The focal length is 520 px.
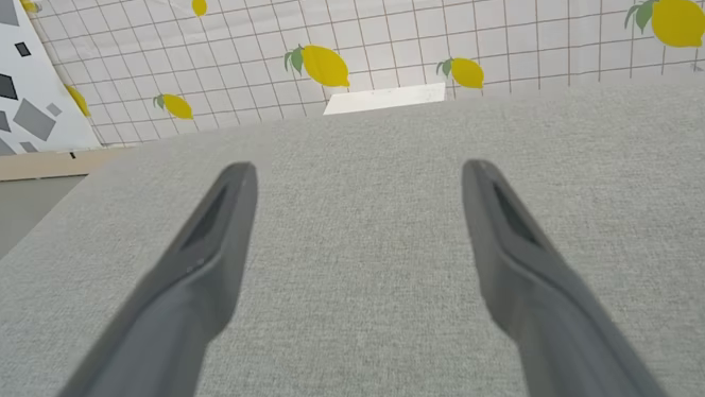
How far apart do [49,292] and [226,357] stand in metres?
0.166

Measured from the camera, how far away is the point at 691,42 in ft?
2.739

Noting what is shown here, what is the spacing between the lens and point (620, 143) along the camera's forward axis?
12.86 inches

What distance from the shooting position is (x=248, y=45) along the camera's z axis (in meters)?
0.969

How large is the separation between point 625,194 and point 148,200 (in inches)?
13.27

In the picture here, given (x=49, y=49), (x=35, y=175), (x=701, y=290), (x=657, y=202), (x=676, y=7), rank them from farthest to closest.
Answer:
(x=35, y=175)
(x=49, y=49)
(x=676, y=7)
(x=657, y=202)
(x=701, y=290)

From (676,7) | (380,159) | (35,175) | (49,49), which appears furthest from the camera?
(35,175)

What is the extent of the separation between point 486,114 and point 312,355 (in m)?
0.230

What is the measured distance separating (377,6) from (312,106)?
240mm

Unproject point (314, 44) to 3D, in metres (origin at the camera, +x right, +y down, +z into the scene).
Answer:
(-0.073, -0.289, 0.946)

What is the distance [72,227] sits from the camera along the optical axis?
0.415 metres

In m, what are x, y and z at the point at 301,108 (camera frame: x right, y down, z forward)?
(-0.107, -0.181, 1.029)

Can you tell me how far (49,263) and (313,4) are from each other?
671mm

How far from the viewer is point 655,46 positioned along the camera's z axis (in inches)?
33.41

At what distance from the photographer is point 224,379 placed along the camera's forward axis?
0.824 feet

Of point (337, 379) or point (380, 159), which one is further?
point (380, 159)

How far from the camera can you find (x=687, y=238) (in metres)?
0.252

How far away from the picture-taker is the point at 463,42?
0.901 metres

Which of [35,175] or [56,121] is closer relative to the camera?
[56,121]

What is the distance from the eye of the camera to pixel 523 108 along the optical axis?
0.387m

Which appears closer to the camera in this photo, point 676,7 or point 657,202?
point 657,202

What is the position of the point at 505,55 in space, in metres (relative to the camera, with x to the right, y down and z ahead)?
(0.265, -0.251, 0.901)

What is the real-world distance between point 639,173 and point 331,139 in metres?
0.216
